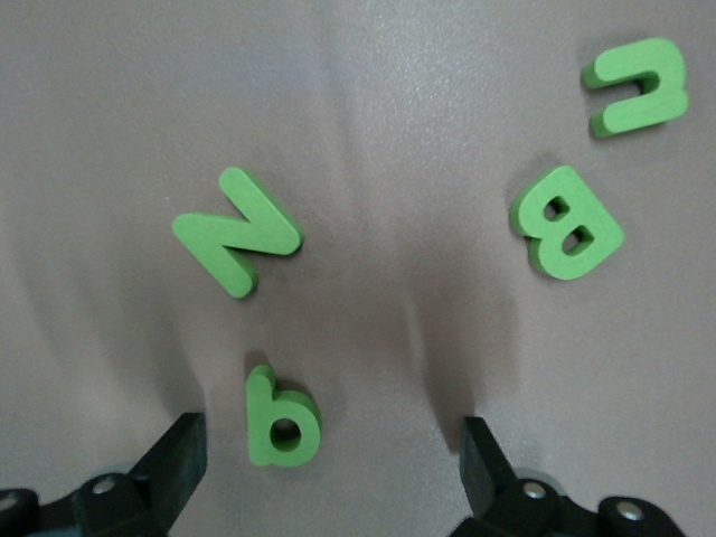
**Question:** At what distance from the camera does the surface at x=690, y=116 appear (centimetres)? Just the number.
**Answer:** 13

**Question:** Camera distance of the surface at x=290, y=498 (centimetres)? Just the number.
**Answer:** 15

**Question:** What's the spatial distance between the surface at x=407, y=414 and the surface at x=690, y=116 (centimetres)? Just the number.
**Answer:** 13

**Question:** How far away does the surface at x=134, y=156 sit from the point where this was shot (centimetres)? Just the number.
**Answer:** 14

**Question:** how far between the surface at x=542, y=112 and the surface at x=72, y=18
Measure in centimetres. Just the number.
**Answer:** 15

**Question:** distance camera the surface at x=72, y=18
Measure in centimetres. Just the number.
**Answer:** 13

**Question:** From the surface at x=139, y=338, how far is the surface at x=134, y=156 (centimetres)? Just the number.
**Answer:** 6

